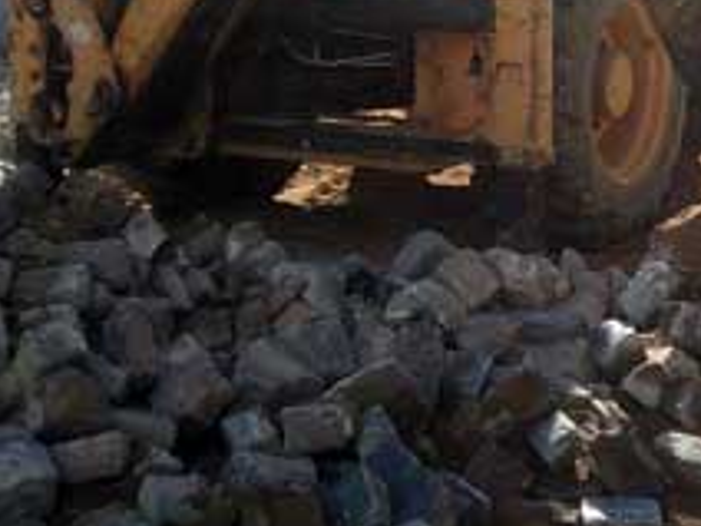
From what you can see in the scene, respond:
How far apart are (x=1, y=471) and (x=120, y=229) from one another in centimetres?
204

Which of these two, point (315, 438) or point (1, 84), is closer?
point (315, 438)

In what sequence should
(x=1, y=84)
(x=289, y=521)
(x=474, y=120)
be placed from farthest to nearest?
(x=1, y=84) > (x=474, y=120) > (x=289, y=521)

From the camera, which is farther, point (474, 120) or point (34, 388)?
point (474, 120)

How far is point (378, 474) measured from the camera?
442 centimetres

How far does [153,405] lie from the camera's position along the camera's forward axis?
4811mm

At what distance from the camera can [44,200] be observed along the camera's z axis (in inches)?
269

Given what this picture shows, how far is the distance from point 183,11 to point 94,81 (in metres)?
0.46

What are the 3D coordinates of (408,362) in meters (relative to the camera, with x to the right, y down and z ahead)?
(0.15, 0.25, 5.00)

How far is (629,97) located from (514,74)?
1.06 m

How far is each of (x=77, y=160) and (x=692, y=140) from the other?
234 centimetres

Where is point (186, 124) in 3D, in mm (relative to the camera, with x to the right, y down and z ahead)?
(-588, -503, 7081)

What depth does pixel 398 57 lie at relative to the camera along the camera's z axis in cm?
717

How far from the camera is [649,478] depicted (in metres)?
4.67

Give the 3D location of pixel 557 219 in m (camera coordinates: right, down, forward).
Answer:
(0.71, -0.15, 6.63)

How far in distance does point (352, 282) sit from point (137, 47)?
1389mm

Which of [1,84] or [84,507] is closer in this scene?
[84,507]

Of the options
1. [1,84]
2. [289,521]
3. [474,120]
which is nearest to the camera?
[289,521]

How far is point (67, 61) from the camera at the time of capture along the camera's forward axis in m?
6.90

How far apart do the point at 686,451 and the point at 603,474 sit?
0.23 metres

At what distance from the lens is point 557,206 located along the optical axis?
21.6ft

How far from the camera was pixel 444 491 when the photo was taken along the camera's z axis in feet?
14.2

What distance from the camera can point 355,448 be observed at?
4.57m
